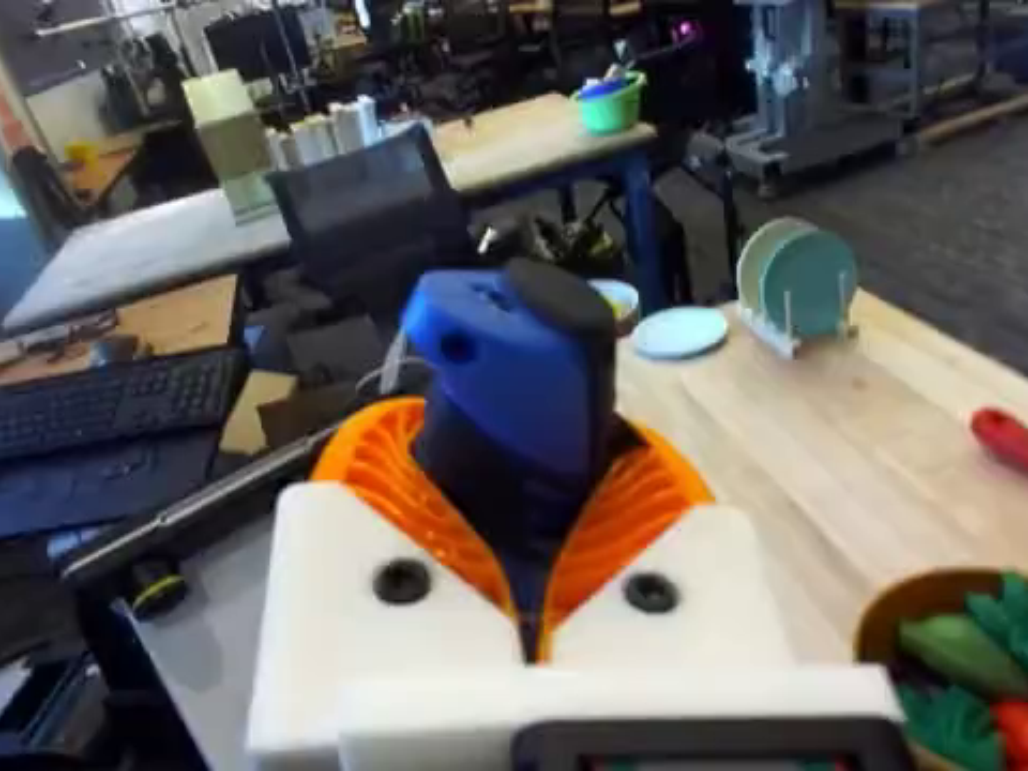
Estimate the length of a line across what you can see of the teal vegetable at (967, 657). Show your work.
Real size ≈ 3.0 cm
Edges: (953, 679), (983, 633)
Apparent size = √((983 − 953)² + (679 − 633)²) = 55 px
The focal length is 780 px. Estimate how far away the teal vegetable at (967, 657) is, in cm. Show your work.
Distance from the camera = focal length × real size ÷ apparent size = 780 × 3.0 ÷ 55 = 42.5 cm
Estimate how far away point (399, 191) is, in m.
1.935
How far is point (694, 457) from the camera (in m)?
0.747
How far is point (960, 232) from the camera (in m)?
2.988
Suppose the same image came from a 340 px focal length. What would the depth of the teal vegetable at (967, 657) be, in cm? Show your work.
Distance from the camera = focal length × real size ÷ apparent size = 340 × 3.0 ÷ 55 = 18.5 cm
